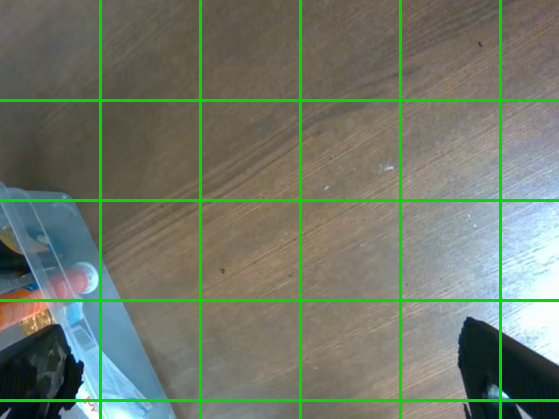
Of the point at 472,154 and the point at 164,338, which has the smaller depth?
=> the point at 472,154
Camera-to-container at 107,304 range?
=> 36.8 centimetres
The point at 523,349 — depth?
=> 7.8 centimetres
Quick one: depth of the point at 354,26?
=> 33.9 centimetres
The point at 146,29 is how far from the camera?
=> 36.9 centimetres
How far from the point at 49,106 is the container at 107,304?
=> 22.4 centimetres
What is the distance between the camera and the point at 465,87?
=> 32.9 centimetres
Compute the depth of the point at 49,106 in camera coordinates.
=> 39.1 centimetres
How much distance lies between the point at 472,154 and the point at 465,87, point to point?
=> 5.6 centimetres
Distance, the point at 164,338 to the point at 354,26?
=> 35.4 centimetres
